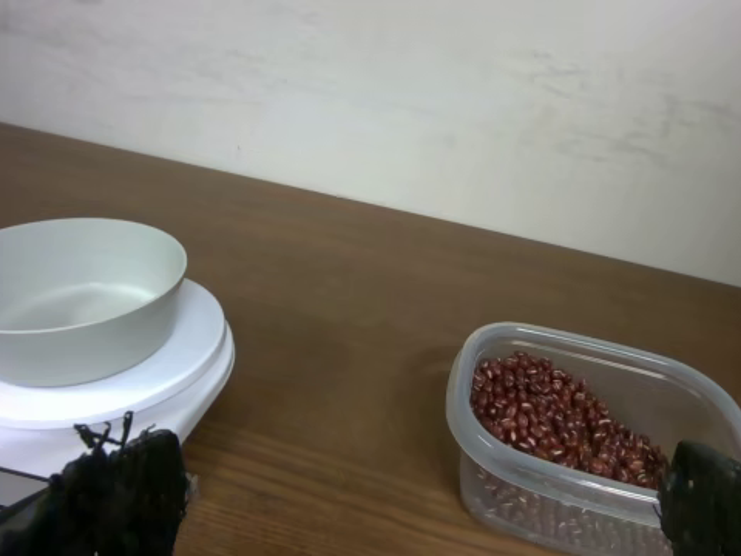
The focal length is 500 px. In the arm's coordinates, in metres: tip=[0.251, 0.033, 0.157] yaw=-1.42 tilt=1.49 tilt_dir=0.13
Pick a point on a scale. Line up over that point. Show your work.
Scale: pixel (11, 442)
Where the gripper would land: below the picture
Error right in the picture ≈ -0.187 m
Error up in the picture ≈ 0.107 m
Picture right, in the arm's axes = (cos(yaw), sin(yaw)) = (cos(-1.42), sin(-1.42)) = (0.150, -0.989)
Picture up, in the arm's axes = (-sin(yaw), cos(yaw)) = (0.989, 0.150)
Move = error right × picture right + error up × picture up = -0.187 × (0.150, -0.989) + 0.107 × (0.989, 0.150) = (0.078, 0.201) m
New position = tip + move = (0.251, 0.033) + (0.078, 0.201) = (0.329, 0.234) m
Distance to move = √(0.078² + 0.201²) = 0.216 m
Lined up to begin with (within 0.02 m)? 0.216 ≥ 0.02, so no
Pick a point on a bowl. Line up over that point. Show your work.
Bowl: pixel (59, 286)
Where the gripper would land: below the picture
Error right in the picture ≈ -0.222 m
Error up in the picture ≈ 0.206 m
Picture right, in the arm's axes = (cos(yaw), sin(yaw)) = (cos(-1.42), sin(-1.42)) = (0.150, -0.989)
Picture up, in the arm's axes = (-sin(yaw), cos(yaw)) = (0.989, 0.150)
Move = error right × picture right + error up × picture up = -0.222 × (0.150, -0.989) + 0.206 × (0.989, 0.150) = (0.170, 0.250) m
New position = tip + move = (0.251, 0.033) + (0.170, 0.250) = (0.421, 0.283) m
Distance to move = √(0.170² + 0.250²) = 0.302 m
Lined up to begin with (within 0.02 m)? 0.302 ≥ 0.02, so no
